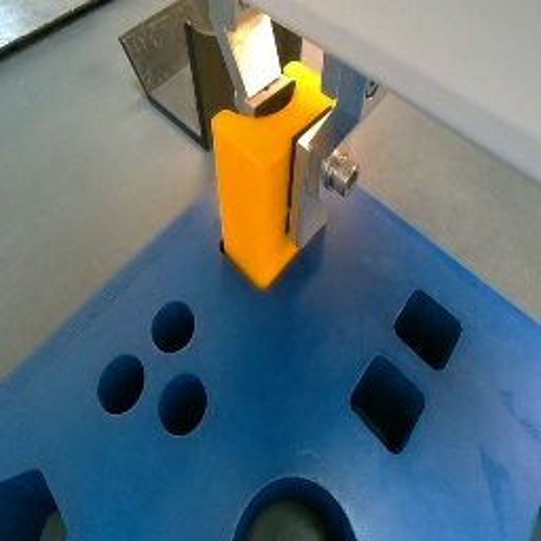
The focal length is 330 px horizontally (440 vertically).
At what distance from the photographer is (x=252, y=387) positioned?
13.1 cm

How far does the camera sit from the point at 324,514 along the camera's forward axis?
136 mm

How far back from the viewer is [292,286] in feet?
0.494

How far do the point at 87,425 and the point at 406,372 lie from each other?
12.5 centimetres

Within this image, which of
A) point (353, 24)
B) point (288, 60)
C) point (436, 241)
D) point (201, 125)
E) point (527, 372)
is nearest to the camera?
point (353, 24)

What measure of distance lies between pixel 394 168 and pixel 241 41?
0.174 metres

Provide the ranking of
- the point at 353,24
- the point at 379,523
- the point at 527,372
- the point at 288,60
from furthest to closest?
the point at 288,60 → the point at 527,372 → the point at 379,523 → the point at 353,24

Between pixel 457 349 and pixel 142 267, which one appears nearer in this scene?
pixel 457 349

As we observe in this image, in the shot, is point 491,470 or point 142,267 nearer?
point 491,470

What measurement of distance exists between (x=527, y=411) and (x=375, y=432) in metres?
0.065

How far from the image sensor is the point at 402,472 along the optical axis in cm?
11.6

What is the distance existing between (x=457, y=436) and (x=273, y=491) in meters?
0.071

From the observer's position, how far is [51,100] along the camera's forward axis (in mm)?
299

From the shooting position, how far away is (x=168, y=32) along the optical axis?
0.294 m

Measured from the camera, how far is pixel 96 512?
11.3cm

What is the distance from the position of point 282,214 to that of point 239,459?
73 millimetres

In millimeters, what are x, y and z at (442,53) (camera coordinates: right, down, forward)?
(33, -30, 60)

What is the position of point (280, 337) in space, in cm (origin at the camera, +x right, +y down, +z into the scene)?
(0.7, 2.0, 14.0)

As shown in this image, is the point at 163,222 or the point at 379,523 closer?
the point at 379,523

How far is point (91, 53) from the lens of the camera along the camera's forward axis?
13.02 inches

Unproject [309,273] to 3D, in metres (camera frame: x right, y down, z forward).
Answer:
(0.021, 0.000, 0.153)

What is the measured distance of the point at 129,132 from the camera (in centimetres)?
27.7

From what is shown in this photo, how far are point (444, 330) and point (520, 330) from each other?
0.029m
